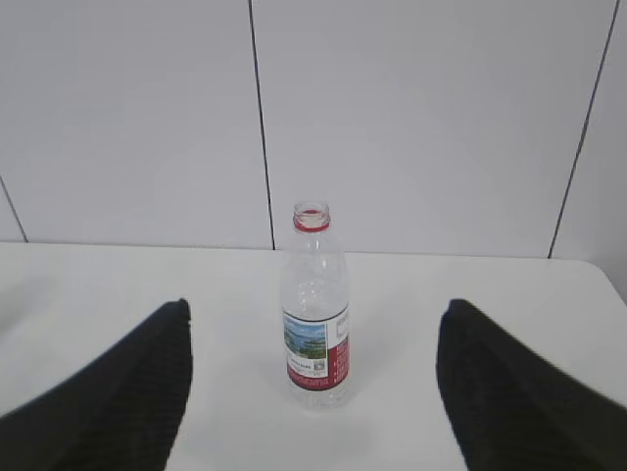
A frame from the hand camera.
> what depth is the spot at column 313, row 271 at
[cm]
40.2 cm
> Depth reading at the spot at column 128, row 76 in cm?
59.9 cm
> Depth of the spot at column 602, row 251 from the viewer in cm?
66.4 cm
> Find the real distance, not the image one, between the spot at column 400, row 207 and the spot at column 313, row 271. [cm]
29.3 cm
> the depth at the spot at column 14, row 292 in cm?
65.7 cm
> What is the distance between the camera and the spot at column 612, row 253 in cm?
66.4 cm
> i need the depth for the spot at column 400, row 207
[cm]
66.4 cm
> Tell me the distance from the camera to the spot at column 59, row 155. [cm]
67.7 cm
